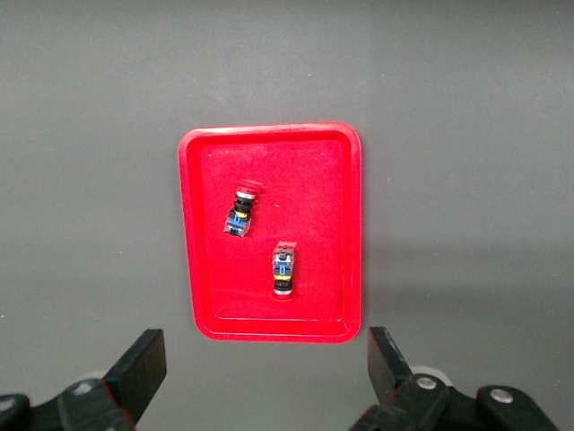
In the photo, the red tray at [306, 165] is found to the right of the gripper.
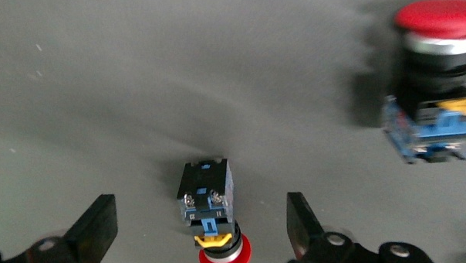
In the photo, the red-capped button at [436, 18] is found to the right of the gripper.
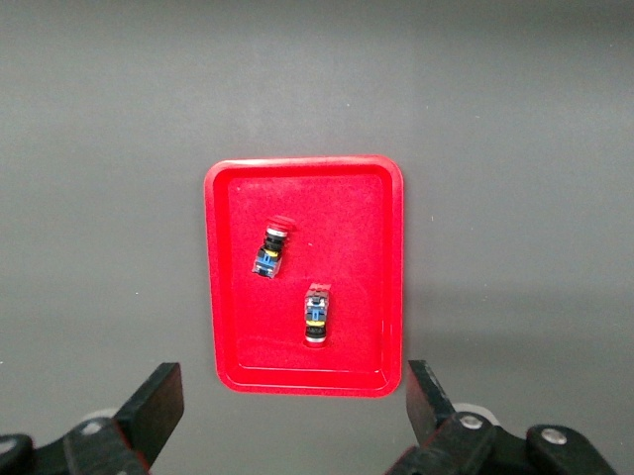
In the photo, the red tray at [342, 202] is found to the right of the gripper.
